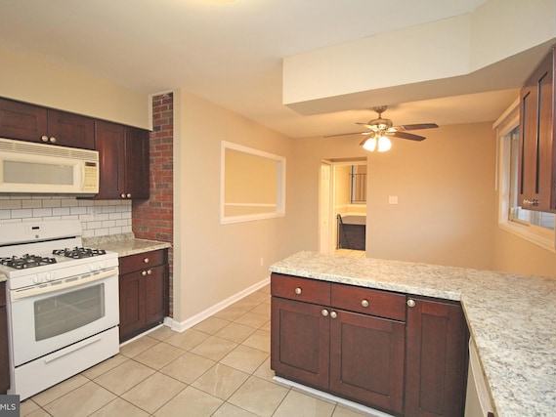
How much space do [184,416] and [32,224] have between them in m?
2.03

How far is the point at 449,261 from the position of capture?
4365 mm

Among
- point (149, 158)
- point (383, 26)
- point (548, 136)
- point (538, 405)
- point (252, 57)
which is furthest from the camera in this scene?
point (149, 158)

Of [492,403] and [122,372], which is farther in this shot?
[122,372]

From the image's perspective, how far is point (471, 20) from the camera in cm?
173

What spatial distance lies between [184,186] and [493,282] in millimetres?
2637

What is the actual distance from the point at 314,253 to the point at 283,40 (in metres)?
1.64

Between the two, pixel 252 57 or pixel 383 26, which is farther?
pixel 252 57

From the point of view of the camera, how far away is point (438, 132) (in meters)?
4.38

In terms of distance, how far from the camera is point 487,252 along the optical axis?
4.17m

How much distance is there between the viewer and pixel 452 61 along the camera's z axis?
178cm

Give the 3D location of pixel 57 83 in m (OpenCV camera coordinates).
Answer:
(-1.85, -1.05, 2.35)

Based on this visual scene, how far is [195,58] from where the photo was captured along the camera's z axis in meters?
2.27

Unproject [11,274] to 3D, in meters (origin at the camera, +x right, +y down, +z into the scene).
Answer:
(-1.76, 0.44, 1.84)

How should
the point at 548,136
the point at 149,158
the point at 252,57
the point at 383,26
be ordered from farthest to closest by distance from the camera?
the point at 149,158 → the point at 252,57 → the point at 383,26 → the point at 548,136

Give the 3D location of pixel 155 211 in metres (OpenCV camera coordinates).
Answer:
(-1.35, 0.03, 3.14)

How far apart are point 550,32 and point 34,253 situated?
368 cm

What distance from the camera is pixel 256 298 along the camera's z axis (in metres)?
4.06

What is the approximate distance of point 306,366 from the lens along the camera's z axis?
2.05 meters

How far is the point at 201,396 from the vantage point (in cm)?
204

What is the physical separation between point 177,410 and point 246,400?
1.52ft

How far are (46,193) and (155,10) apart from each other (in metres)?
1.77

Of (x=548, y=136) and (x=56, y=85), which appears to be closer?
(x=548, y=136)
